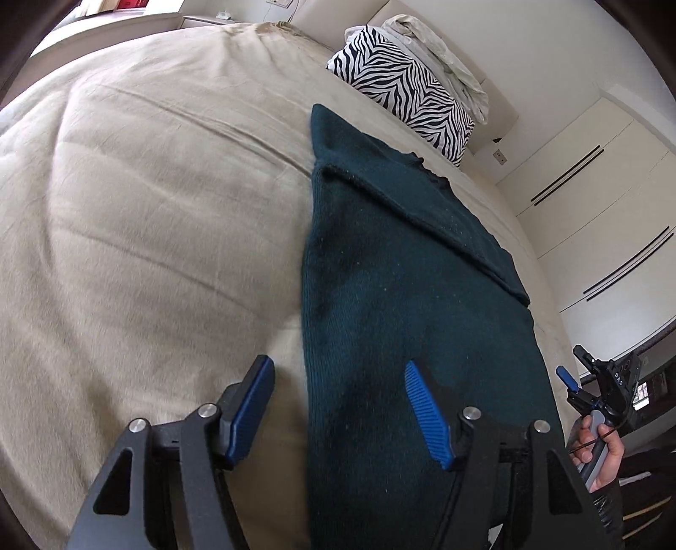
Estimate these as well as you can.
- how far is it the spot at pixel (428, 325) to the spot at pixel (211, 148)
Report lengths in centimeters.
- 22cm
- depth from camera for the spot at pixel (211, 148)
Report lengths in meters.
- 0.16m
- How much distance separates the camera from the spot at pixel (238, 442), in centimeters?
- 6cm
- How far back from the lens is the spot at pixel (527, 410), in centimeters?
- 25cm
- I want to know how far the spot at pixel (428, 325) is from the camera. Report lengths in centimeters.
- 20cm
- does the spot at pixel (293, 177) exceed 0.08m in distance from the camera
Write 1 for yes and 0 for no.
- 1
